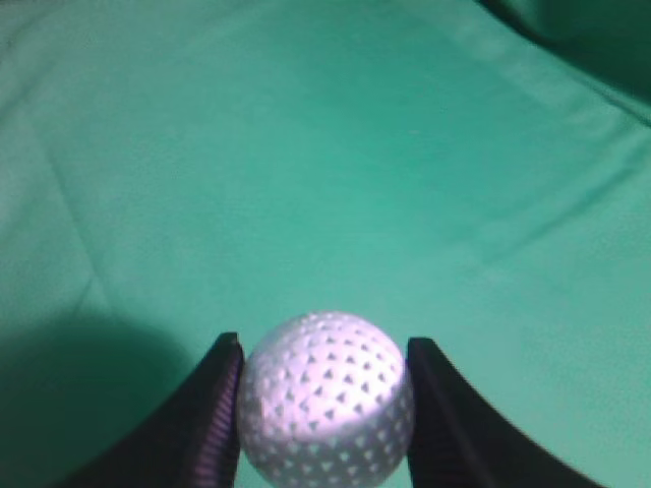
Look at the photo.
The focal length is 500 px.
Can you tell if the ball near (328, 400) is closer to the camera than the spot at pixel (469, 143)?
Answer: Yes
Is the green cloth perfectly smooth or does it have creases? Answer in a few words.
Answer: It has creases
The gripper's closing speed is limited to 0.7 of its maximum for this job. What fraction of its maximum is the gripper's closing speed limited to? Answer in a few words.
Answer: 0.7 of its maximum
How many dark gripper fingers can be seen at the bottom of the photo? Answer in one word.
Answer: Two
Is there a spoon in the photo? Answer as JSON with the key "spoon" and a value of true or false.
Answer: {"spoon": false}
